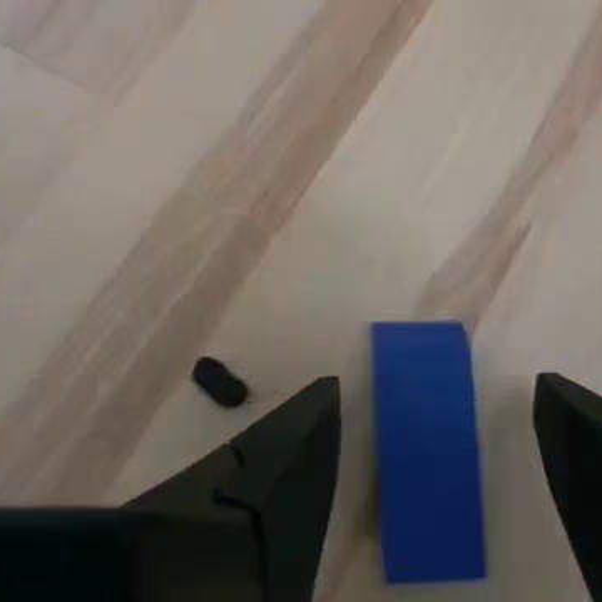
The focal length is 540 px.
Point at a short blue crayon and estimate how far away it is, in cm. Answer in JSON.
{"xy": [428, 450], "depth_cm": 9.9}
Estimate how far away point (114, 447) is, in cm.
10.3
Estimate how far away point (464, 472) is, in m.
0.099
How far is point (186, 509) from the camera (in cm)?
5.7
